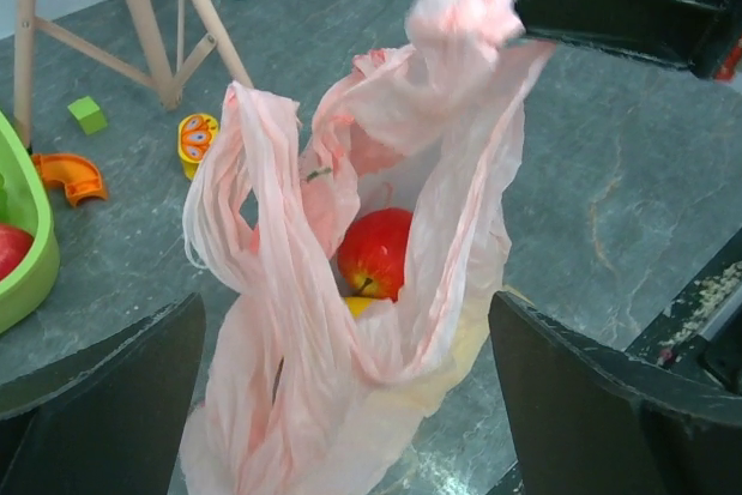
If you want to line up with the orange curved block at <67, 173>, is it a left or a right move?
Left.
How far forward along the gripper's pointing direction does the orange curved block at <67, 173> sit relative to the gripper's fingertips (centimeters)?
28.6 centimetres.
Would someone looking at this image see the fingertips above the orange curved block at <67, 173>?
No.
